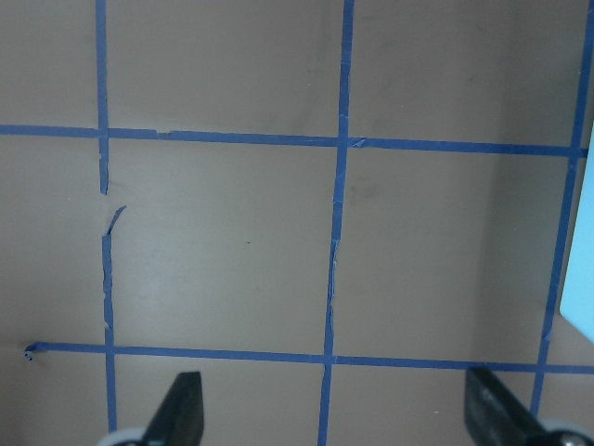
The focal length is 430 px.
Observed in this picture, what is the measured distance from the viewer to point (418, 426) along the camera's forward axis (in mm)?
497

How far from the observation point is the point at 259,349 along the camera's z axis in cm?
48.4

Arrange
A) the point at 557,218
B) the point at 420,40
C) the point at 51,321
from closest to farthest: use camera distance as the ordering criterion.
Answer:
the point at 420,40
the point at 557,218
the point at 51,321

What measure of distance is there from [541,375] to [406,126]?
318 mm

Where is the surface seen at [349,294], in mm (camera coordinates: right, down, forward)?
(55, 77, 471)

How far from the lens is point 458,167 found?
1.460ft

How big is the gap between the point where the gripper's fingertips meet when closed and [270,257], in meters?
0.309

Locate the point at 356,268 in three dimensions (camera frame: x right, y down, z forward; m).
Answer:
(0.062, 0.048, 0.465)

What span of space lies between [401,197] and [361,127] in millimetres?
83

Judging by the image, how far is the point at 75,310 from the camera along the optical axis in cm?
48.0

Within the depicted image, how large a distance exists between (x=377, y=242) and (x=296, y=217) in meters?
0.090

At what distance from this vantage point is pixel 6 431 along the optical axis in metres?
0.509

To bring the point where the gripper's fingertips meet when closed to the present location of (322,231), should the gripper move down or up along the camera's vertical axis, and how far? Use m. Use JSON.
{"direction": "up", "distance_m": 0.048}

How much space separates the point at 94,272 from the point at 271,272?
19.4 cm

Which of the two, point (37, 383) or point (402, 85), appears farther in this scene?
point (37, 383)

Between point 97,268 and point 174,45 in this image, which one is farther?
point 97,268

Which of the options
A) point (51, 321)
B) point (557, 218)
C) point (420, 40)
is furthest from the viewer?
point (51, 321)

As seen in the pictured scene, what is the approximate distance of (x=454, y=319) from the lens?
0.474m

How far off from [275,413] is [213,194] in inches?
10.25

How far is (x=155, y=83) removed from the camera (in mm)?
436

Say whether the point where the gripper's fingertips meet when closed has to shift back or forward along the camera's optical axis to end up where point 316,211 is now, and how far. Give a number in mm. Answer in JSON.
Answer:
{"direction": "forward", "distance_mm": 296}

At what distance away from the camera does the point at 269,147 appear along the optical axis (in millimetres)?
445

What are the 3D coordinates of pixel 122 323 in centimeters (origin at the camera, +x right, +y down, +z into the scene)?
(-19.8, 11.3, 48.2)

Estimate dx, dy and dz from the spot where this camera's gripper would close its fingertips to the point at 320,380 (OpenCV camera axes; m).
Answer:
(0.013, 0.121, 0.329)

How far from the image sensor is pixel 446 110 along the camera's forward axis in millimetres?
435

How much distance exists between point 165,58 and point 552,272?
46.2 centimetres

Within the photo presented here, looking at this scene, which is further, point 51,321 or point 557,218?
point 51,321
